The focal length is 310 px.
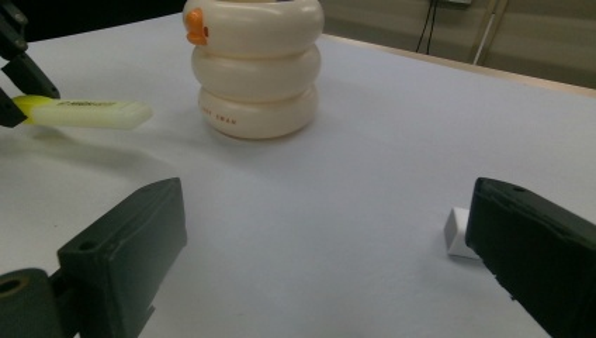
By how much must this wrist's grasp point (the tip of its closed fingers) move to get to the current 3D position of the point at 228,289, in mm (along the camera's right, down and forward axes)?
(-42, 51, 33)

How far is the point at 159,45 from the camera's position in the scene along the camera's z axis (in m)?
0.429

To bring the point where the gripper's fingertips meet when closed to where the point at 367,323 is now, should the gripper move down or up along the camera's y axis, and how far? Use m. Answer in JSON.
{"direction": "down", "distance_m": 0.061}

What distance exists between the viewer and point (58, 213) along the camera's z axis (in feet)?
0.590

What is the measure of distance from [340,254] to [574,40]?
1.493m

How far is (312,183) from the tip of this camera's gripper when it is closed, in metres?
0.093

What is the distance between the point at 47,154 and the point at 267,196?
6.79 inches

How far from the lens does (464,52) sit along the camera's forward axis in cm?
130.4

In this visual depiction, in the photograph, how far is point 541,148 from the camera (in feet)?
0.807

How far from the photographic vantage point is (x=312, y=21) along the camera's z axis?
0.207 meters

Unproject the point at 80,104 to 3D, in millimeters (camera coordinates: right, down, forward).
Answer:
(-145, -43, 203)

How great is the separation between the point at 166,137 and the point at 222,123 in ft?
0.173

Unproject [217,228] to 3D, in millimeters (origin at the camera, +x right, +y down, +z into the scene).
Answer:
(-46, 34, 174)

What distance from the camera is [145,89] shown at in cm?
31.7

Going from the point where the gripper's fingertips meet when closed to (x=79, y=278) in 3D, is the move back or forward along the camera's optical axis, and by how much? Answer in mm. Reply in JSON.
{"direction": "back", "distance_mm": 56}

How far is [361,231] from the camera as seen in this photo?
0.572 feet

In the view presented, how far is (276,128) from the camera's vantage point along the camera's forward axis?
9.27 inches

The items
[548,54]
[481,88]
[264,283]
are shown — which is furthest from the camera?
[548,54]

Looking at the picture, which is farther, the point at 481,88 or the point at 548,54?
the point at 548,54

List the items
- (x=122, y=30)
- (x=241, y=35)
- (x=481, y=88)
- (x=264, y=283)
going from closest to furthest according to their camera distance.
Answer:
(x=264, y=283) → (x=241, y=35) → (x=481, y=88) → (x=122, y=30)

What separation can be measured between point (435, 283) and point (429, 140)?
13.6 centimetres

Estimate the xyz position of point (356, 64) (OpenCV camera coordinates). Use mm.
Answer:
(75, -133, 389)

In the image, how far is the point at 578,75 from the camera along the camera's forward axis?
1179 mm

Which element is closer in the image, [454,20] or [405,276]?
[405,276]

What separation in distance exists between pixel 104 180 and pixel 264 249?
12.4 centimetres

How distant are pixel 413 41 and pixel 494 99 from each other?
47.23 inches

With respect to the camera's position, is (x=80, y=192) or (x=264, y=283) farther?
(x=80, y=192)
